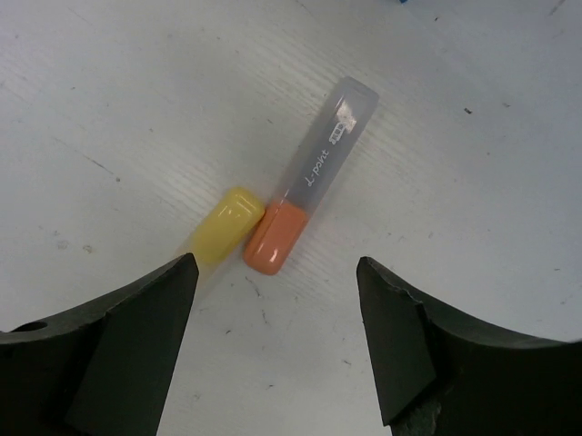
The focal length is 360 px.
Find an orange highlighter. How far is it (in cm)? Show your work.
Position in the image: (346, 113)
Endpoints: (253, 268), (362, 85)
Size in pixels = sqrt((362 - 253)**2 + (268 - 85)**2) = 213 px
Physical size ~ 11.8 cm
Distance from the camera = focal length * physical size / size in pixels = 360 * 11.8 / 213 = 19.9 cm
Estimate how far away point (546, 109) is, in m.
0.198
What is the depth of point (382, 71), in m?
0.189
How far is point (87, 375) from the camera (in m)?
0.069
